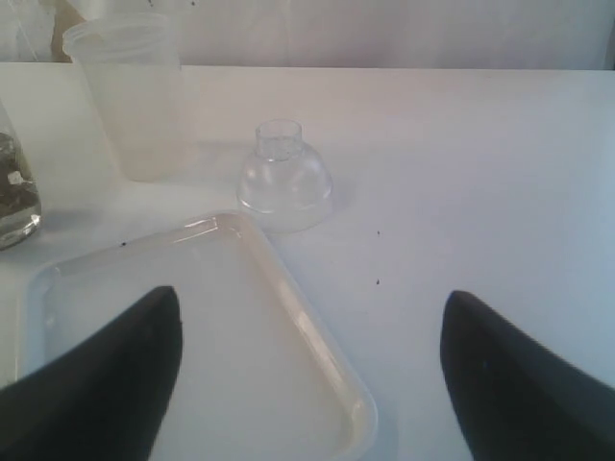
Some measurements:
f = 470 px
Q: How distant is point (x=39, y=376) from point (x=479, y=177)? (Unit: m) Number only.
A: 0.43
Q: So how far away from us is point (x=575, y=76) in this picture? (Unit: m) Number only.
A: 0.63
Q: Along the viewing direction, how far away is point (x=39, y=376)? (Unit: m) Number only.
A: 0.08
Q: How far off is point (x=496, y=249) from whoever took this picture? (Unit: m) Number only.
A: 0.37
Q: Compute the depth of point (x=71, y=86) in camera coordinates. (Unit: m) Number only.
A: 0.73
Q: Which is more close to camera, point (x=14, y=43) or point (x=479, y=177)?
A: point (x=479, y=177)
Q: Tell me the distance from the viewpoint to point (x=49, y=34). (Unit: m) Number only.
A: 0.78
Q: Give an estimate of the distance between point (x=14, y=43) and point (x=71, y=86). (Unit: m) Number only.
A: 0.17
